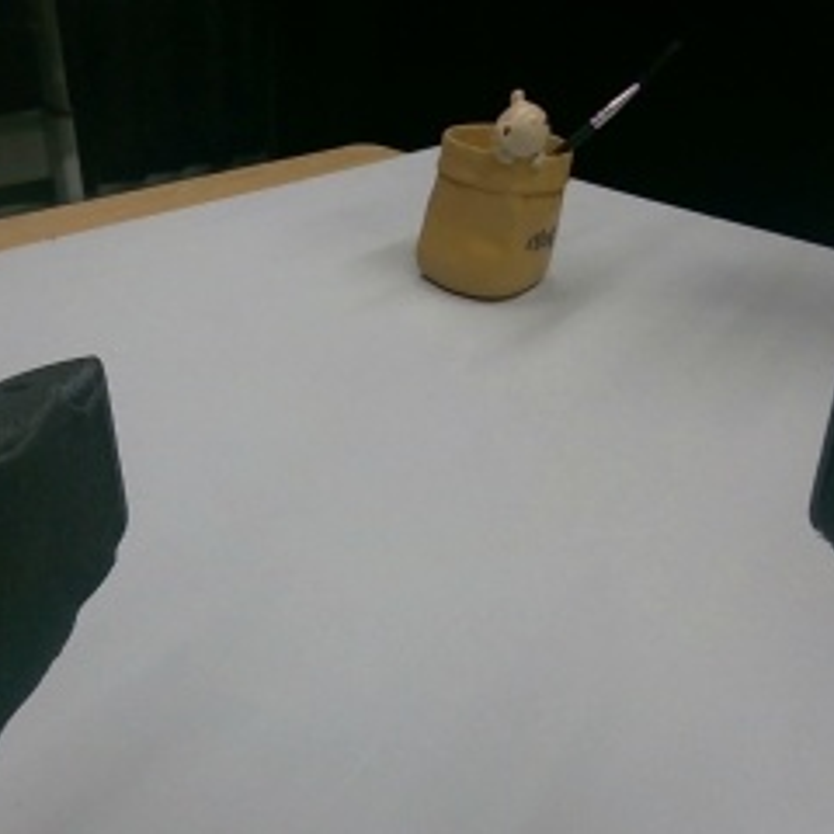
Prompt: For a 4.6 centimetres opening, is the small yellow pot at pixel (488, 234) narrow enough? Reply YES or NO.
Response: NO

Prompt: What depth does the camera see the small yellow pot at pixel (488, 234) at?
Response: 397 millimetres

